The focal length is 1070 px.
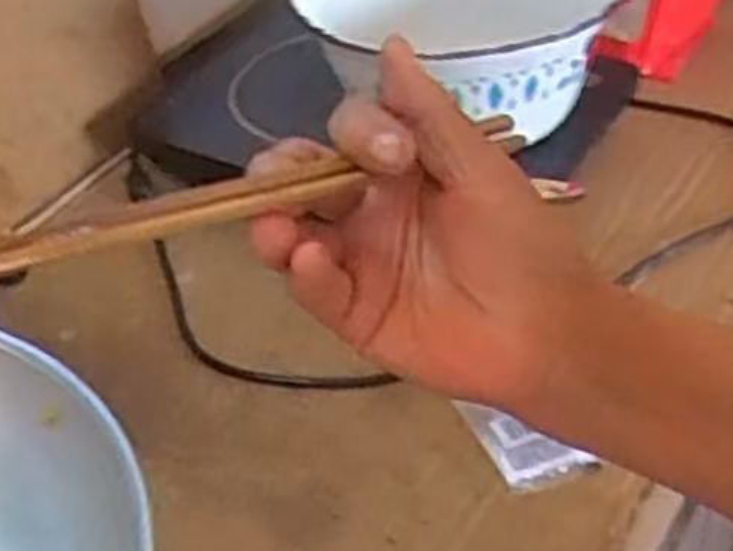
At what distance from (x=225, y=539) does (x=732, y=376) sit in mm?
377

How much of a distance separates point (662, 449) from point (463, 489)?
0.998ft

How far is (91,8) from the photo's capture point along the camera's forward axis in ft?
3.214

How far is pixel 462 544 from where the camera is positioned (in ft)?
2.079

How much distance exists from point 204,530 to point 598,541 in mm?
239

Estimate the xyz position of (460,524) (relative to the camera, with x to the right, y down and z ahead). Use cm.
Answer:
(5.7, 15.2, 64.4)

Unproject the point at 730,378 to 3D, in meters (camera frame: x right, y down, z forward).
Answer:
(0.126, 0.036, 0.365)

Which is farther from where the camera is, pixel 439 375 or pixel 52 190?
pixel 52 190

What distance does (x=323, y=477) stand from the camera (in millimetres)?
676

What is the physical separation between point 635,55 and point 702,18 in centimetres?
7.1

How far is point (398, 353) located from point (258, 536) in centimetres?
32.8

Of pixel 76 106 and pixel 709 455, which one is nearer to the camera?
pixel 709 455

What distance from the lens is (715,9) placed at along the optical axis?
3.268 ft

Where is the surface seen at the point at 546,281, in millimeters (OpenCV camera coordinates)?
(58, 2, 341)

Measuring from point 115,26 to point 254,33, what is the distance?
187 millimetres

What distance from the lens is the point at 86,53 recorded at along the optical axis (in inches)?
38.33

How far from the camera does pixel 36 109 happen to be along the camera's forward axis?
933 mm

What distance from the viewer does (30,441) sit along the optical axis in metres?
0.539

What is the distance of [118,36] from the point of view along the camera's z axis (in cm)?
100.9

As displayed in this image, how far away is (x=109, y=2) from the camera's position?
1.000 m
